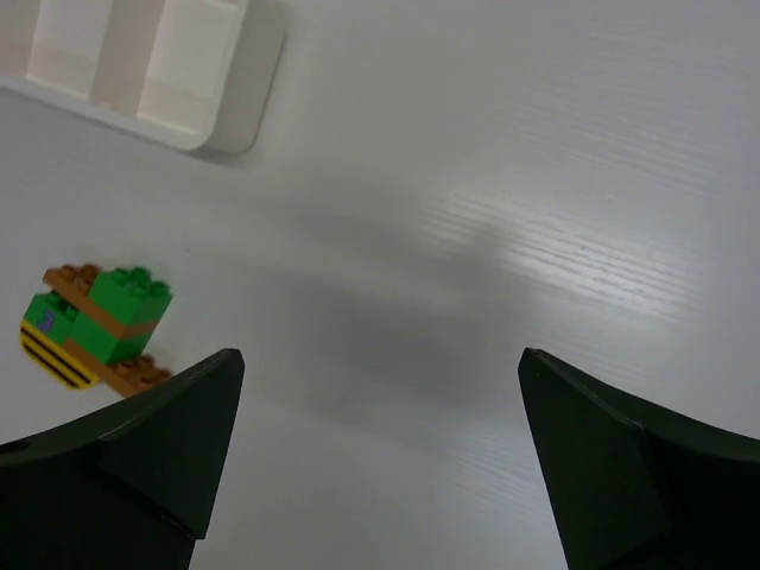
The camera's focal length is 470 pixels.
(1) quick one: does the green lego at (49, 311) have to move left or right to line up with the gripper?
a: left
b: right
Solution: b
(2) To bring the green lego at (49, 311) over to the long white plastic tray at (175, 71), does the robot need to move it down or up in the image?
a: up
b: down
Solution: a
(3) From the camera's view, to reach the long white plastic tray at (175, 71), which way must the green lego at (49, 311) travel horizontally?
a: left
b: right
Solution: b
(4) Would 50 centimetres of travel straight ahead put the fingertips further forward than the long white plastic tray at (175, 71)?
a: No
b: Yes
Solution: b
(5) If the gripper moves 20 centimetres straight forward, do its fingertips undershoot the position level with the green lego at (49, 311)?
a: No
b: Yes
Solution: a
